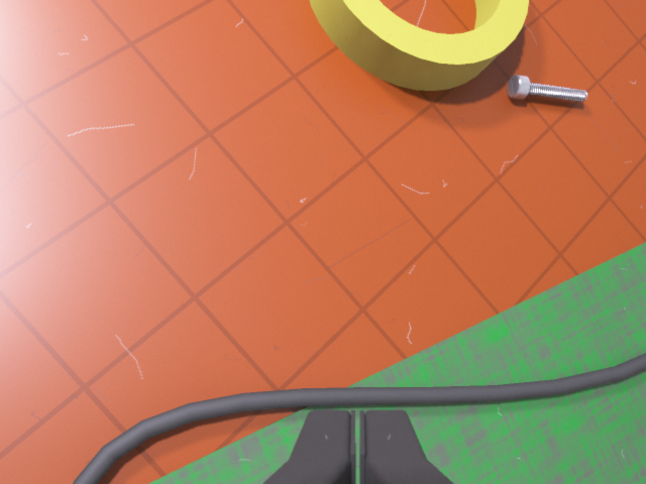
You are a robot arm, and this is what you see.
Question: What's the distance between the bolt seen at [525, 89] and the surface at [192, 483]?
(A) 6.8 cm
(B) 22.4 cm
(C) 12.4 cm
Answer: B

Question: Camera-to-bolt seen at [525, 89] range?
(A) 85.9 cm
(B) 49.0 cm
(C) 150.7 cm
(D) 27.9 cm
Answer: D

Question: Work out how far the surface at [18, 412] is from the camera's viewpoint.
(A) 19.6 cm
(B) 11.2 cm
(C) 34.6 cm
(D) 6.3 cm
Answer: A

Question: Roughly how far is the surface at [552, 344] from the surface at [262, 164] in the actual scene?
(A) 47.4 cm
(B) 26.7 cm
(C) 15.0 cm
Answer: C

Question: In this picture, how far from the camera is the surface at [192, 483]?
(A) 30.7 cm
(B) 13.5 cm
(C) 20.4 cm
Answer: C

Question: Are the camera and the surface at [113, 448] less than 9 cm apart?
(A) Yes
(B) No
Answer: B

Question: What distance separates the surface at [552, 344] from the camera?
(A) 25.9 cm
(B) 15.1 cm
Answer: A

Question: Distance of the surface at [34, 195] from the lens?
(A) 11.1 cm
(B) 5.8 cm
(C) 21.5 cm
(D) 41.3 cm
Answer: C

